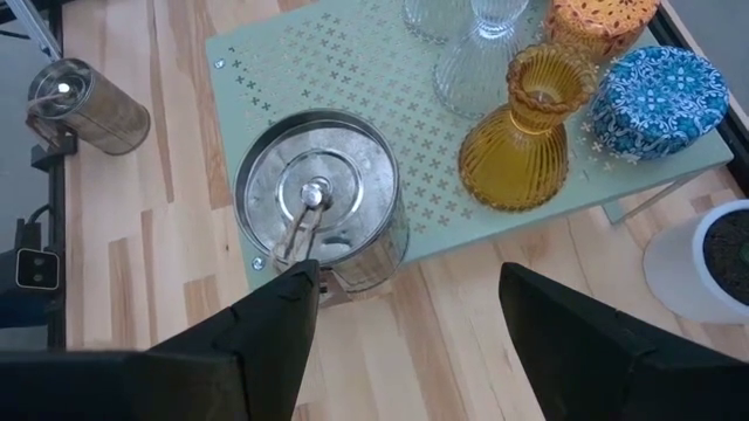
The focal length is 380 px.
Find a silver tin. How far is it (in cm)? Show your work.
Position in the image: (97, 110)
Edges: (75, 131), (107, 80)
Size in pixels = √((107 - 75)² + (131 - 80)²) = 60 px
Actual size ≈ 6.6 cm
Distance = focal length · actual size / size in pixels = 380 · 6.6 / 60 = 41.8 cm
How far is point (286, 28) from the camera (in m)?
0.305
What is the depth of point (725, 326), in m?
0.332
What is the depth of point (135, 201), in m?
0.450
